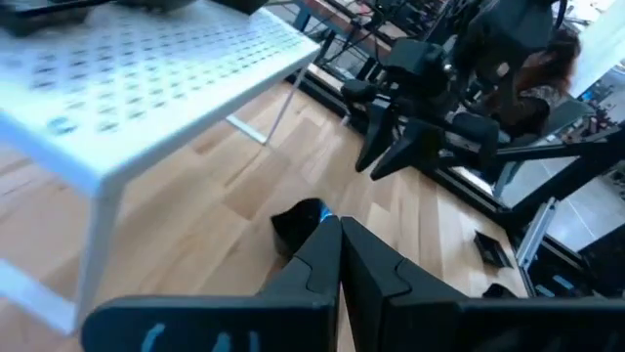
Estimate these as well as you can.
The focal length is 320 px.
Looking at pixel (243, 112) and pixel (167, 287), the camera sits closer to pixel (167, 287).
With pixel (211, 307) set to zero depth, pixel (168, 161) sits at 0.305 m.
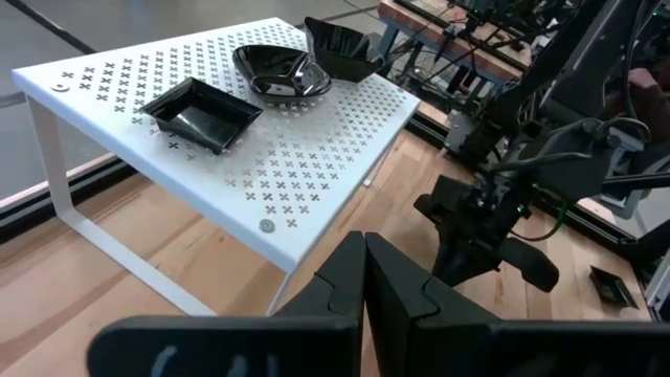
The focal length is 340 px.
Looking at pixel (165, 143) and pixel (627, 296), the camera sits closer to pixel (165, 143).
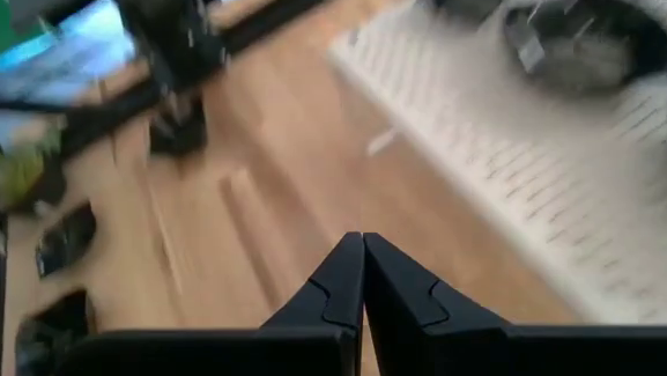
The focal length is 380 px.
Looking at pixel (135, 154) and pixel (601, 50), the camera sits closer to pixel (601, 50).
